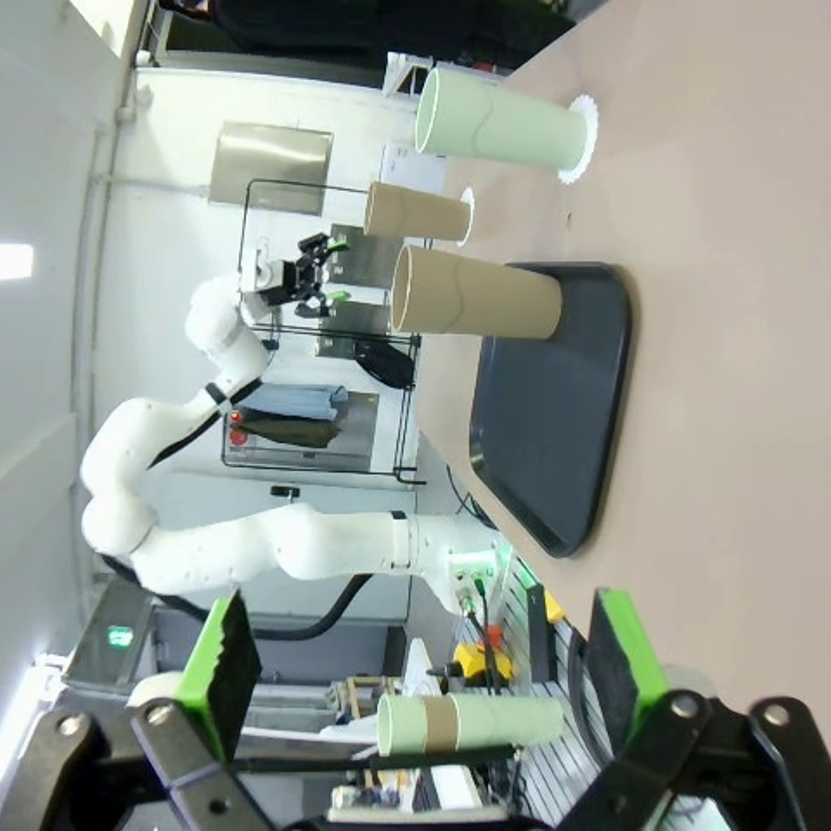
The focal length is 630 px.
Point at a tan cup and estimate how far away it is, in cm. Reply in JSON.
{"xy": [445, 293], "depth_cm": 56.3}
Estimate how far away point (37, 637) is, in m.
3.453
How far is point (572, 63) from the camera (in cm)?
59.0
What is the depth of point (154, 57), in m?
3.698
